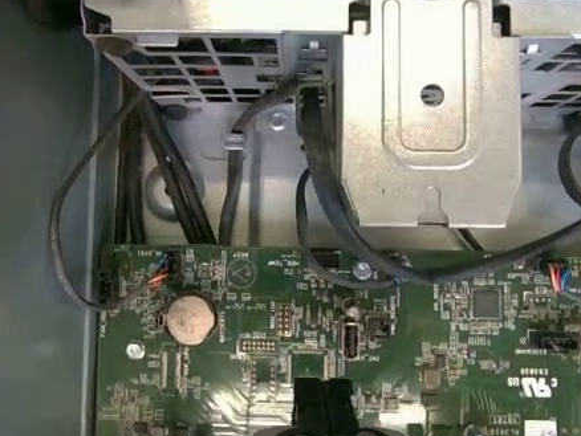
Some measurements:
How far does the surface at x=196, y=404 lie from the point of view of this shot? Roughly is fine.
The depth is 22 centimeters.

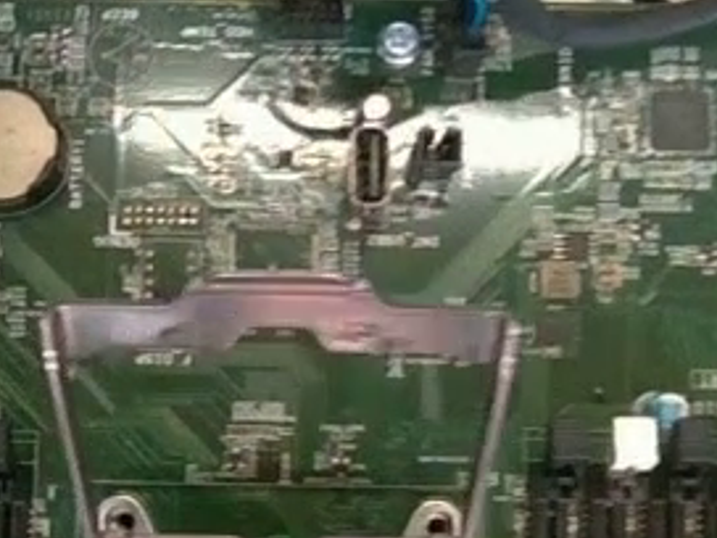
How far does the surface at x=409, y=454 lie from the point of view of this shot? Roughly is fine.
The depth is 18 centimeters.

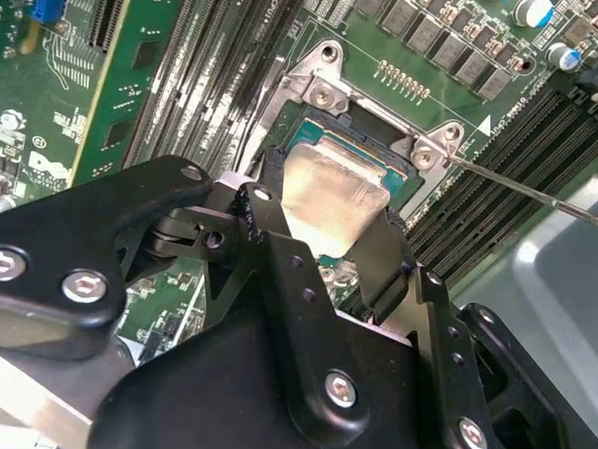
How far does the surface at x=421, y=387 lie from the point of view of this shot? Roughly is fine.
The depth is 8 centimeters.

